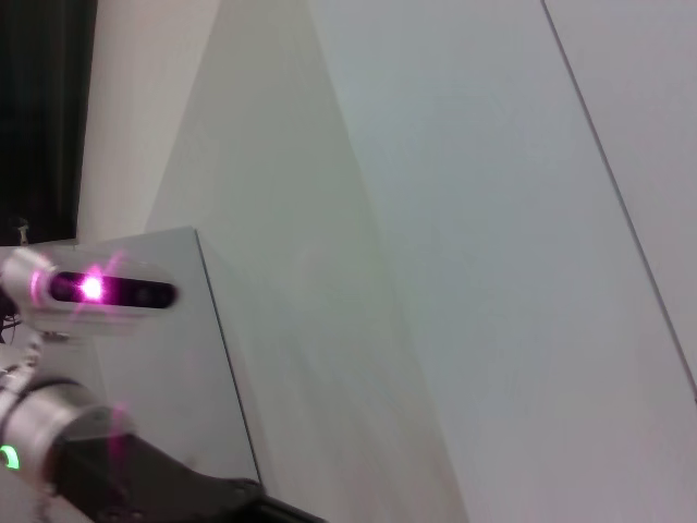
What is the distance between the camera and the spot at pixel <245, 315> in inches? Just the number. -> 63.4
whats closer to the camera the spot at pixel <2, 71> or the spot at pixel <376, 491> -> spot at pixel <376, 491>
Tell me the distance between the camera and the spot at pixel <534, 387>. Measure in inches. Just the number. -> 27.0
